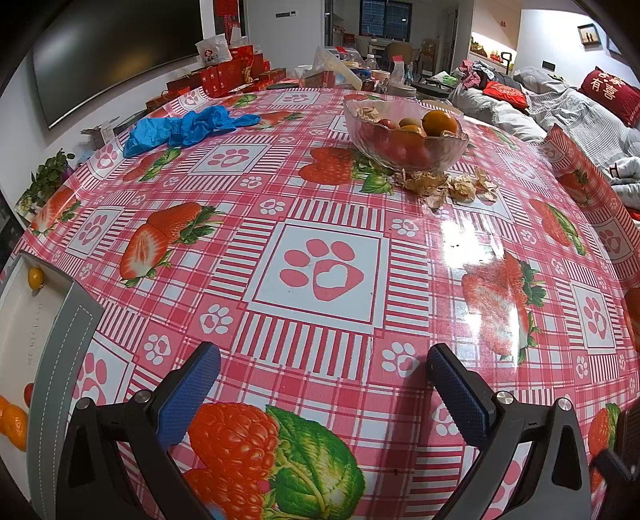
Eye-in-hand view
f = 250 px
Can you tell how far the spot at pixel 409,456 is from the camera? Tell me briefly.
8.4cm from the camera.
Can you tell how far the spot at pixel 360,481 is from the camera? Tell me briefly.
7.8cm from the camera.
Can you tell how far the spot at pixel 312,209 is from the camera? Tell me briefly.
17.7cm from the camera.
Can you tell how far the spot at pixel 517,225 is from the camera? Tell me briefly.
17.5cm from the camera.
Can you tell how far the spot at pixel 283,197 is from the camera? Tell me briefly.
18.6cm from the camera.
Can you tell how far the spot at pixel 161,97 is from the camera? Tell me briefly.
109.7cm from the camera.
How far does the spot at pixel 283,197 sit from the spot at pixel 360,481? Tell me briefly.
About 19.1cm.
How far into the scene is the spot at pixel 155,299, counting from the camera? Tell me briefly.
Looks like 13.1cm.
